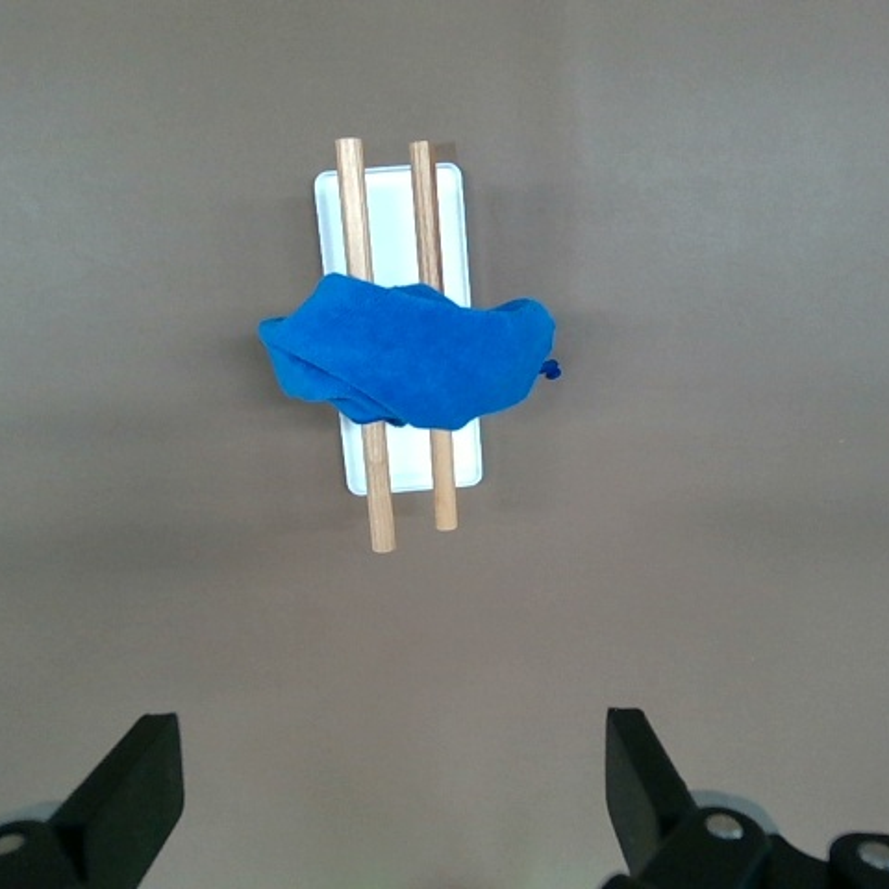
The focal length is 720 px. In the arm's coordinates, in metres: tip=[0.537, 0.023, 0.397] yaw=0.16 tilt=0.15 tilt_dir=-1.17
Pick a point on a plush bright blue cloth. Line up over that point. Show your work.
Plush bright blue cloth: pixel (402, 356)
Where the gripper would land: (409, 411)
Error right in the image ~ -0.001 m
Error up in the image ~ 0.058 m
Image right, in the arm's axes = (cos(yaw), sin(yaw)) = (cos(0.16), sin(0.16)) = (0.987, 0.159)
Image up, in the arm's axes = (-sin(yaw), cos(yaw)) = (-0.159, 0.987)
Move = error right * image right + error up * image up = -0.001 * (0.987, 0.159) + 0.058 * (-0.159, 0.987) = (-0.010, 0.057) m
Target = tip + move = (0.537, 0.023) + (-0.010, 0.057) = (0.527, 0.080) m
Distance to move = sqrt((-0.010)**2 + 0.057**2) = 0.058 m
Lined up before the move (within 0.02 m)? 0.058 >= 0.02, so no
